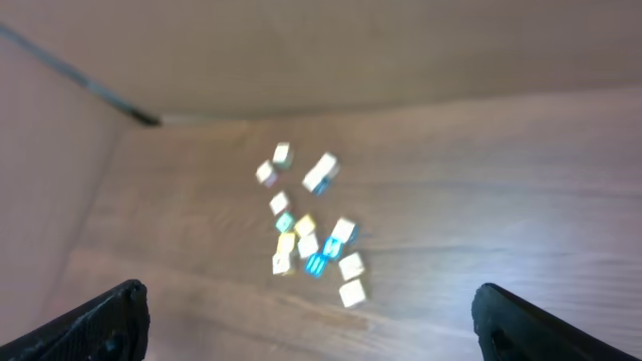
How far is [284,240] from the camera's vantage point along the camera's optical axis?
0.573 metres

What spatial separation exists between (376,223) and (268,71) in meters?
0.343

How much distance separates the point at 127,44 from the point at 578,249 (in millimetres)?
842

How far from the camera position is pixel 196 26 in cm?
54.8

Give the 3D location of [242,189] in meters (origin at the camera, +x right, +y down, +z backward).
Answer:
(-0.164, 0.022, -0.705)

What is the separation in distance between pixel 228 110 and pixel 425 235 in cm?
55.7

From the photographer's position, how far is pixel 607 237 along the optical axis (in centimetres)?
40.4

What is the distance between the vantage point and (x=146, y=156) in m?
0.908

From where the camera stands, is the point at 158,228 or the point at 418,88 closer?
the point at 418,88

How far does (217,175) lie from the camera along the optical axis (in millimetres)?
754

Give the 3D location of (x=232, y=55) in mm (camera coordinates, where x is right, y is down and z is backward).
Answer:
(-158, -227, -597)

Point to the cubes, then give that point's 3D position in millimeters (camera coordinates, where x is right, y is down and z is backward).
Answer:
[305,227], at (-22, 84, -567)

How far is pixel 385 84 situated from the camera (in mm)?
567

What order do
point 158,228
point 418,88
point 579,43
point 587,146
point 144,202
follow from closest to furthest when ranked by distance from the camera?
point 579,43 → point 587,146 → point 418,88 → point 158,228 → point 144,202

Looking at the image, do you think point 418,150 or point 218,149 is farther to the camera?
point 218,149

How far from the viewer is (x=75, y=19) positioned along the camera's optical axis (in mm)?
622

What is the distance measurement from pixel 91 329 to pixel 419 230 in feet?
1.595

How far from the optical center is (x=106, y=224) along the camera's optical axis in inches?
34.09
